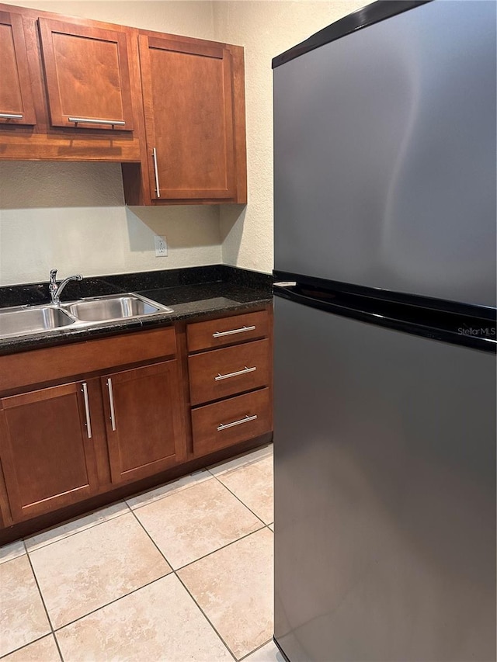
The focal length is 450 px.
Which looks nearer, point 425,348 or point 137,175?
point 425,348

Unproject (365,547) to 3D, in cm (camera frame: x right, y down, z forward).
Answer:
(24, 44, 93)

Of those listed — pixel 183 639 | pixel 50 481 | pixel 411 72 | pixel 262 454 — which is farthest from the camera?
pixel 262 454

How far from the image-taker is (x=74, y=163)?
2305mm

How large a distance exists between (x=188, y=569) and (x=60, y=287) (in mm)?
1408

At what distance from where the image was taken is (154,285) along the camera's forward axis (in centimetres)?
264

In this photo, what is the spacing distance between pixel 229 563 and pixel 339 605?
2.75 ft

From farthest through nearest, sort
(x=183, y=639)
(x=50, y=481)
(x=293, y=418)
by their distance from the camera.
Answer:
1. (x=50, y=481)
2. (x=183, y=639)
3. (x=293, y=418)

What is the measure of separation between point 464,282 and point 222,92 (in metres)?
2.07

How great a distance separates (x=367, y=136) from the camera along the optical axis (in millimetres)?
760

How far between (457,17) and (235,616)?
172 cm

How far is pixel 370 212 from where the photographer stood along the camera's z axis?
78 centimetres

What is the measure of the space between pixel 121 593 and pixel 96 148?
181 cm

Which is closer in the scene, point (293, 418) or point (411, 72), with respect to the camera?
point (411, 72)

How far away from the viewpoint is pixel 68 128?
1.93 meters

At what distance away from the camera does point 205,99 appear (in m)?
2.27

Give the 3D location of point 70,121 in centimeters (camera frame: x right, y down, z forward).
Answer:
(-75, -88, 190)

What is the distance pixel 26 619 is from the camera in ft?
5.08

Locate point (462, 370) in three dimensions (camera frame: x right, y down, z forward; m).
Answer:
(0.32, 0.06, 0.68)

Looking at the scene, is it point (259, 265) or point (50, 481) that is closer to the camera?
point (50, 481)

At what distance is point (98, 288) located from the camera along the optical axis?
96.3 inches

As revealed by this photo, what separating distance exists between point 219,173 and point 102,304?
3.07 ft

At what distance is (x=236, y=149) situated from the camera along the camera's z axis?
7.97 feet
